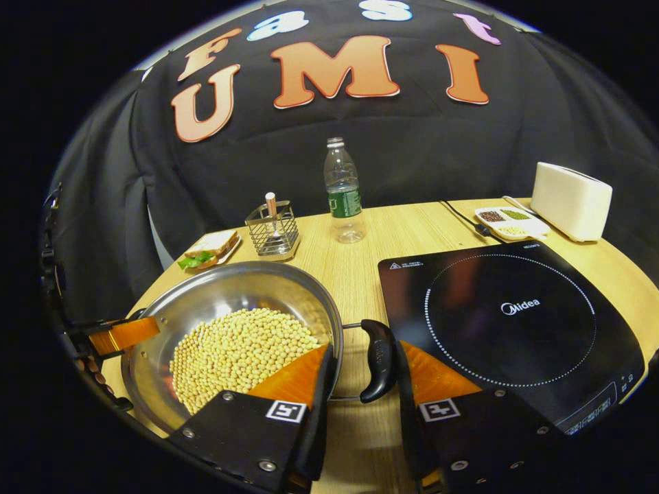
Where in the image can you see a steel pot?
(229, 294)

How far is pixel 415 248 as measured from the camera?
1.192 ft

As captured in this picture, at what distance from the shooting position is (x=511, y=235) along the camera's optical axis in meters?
0.303

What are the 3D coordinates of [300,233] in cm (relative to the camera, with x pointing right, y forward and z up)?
(-7.0, 51.9, 3.6)

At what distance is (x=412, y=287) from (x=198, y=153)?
709 millimetres

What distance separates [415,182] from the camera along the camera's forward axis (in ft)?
1.861

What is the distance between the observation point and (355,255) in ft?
1.243

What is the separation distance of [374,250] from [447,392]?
1.075 feet

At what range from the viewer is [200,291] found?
25.9 cm

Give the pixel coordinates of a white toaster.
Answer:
(570, 200)

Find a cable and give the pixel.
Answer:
(463, 217)

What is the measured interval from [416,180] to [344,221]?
0.317 meters

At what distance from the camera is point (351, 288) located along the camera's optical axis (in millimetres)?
298

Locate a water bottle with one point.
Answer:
(344,199)

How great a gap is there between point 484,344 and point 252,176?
0.672 metres

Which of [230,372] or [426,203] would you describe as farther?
[426,203]

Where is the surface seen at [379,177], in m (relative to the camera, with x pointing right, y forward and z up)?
(0.136, 0.570, 0.222)

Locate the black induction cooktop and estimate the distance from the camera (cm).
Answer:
(511,309), 14.1 cm

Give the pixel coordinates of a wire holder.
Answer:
(272, 229)

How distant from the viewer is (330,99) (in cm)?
46.2

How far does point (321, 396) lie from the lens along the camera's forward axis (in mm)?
79

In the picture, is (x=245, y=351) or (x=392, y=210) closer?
(x=245, y=351)

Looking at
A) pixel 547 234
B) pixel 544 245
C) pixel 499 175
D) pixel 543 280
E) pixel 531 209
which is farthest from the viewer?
pixel 499 175
